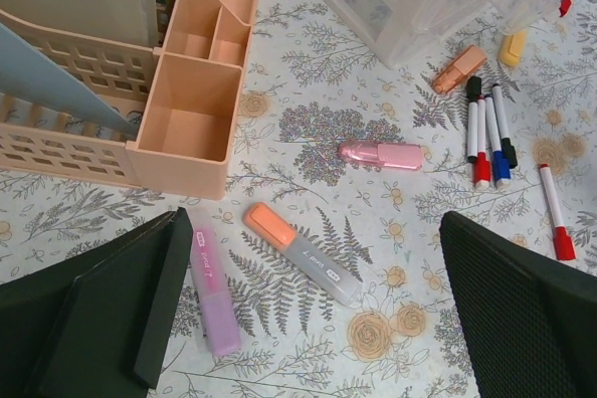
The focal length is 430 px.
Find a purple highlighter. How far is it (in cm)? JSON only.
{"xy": [206, 266], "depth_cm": 34.4}
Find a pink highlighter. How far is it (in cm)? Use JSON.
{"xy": [393, 156], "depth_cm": 42.6}
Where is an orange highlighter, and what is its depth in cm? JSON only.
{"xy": [331, 276], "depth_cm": 36.6}
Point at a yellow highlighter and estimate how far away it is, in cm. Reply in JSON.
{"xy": [514, 40], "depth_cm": 52.0}
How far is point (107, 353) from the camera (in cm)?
9.1
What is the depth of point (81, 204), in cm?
35.7
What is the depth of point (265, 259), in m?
0.374
